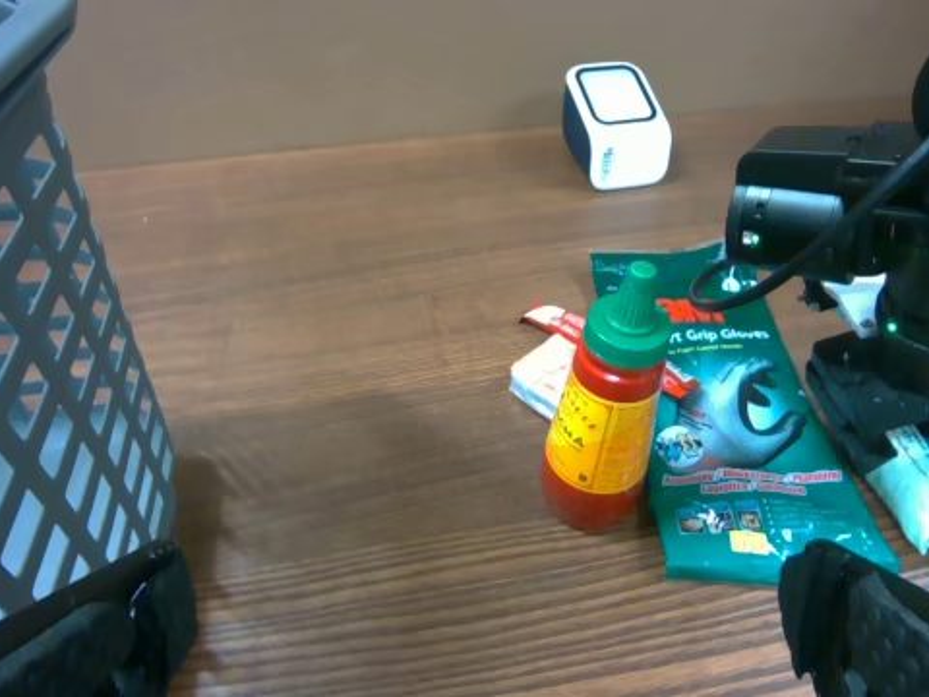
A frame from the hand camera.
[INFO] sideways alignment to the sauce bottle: right: 53 millimeters
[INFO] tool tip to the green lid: 207 millimeters
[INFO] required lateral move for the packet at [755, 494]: right
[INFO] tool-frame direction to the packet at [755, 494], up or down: down
